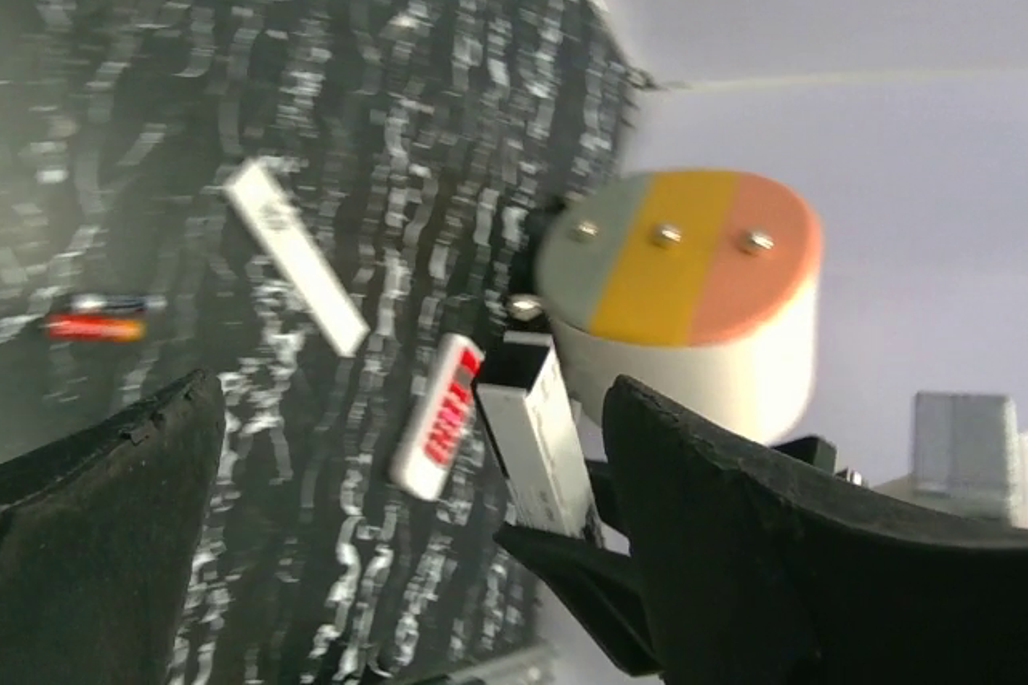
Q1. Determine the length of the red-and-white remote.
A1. Maybe 13.5 cm.

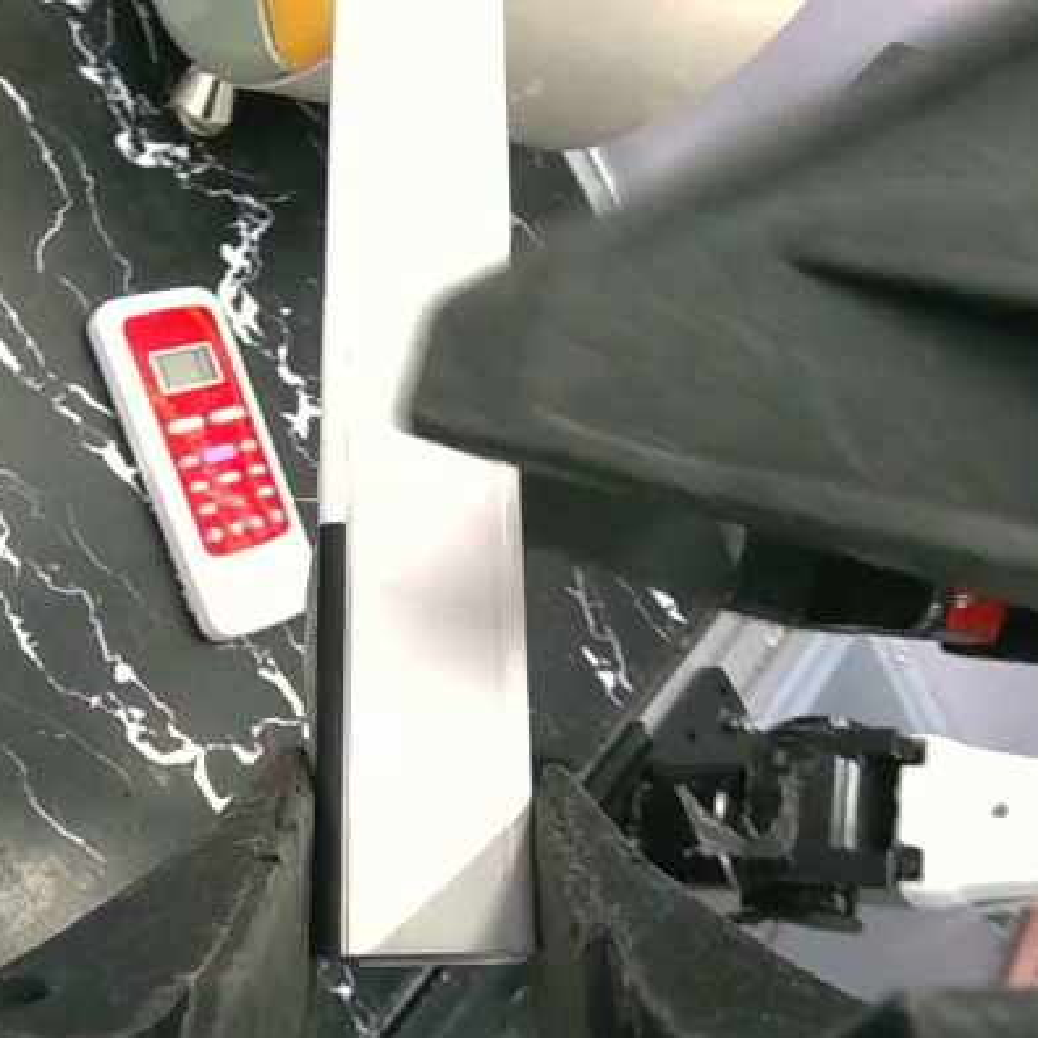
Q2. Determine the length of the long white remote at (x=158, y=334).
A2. Maybe 13.5 cm.

